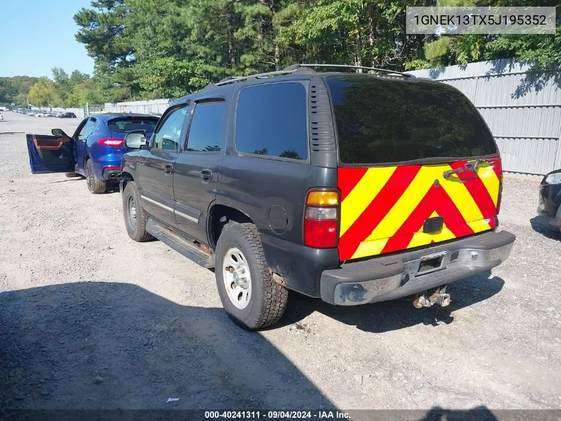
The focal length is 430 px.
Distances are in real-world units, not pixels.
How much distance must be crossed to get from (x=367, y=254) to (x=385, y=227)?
224 mm

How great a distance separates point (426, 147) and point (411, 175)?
0.96 ft

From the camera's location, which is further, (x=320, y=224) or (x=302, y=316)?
(x=302, y=316)

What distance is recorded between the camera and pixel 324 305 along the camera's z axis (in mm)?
4050

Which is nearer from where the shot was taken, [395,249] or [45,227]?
[395,249]

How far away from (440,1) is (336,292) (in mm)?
13374

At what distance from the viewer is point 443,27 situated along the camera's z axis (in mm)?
13543

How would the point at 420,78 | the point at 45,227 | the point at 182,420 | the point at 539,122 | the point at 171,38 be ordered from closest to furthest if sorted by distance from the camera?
the point at 182,420 < the point at 420,78 < the point at 45,227 < the point at 539,122 < the point at 171,38

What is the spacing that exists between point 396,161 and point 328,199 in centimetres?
60

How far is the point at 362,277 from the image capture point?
275cm

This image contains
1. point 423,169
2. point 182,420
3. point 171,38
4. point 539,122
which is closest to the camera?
point 182,420

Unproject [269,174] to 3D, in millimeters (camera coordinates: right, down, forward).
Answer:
(-79, -258, 3111)

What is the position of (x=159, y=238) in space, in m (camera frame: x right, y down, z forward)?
(-1.38, 0.32, 4.97)

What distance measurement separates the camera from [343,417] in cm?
259

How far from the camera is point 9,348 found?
10.8 ft

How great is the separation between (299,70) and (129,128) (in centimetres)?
633

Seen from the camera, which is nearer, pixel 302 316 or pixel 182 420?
pixel 182 420

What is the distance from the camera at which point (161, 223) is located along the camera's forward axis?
17.0 feet

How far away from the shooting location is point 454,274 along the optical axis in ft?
10.6

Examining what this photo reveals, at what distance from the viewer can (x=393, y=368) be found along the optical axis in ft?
10.0

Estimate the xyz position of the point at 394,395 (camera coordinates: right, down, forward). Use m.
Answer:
(0.73, 1.18, 2.77)

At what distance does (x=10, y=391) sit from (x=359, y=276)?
2.37 m

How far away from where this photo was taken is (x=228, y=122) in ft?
12.5
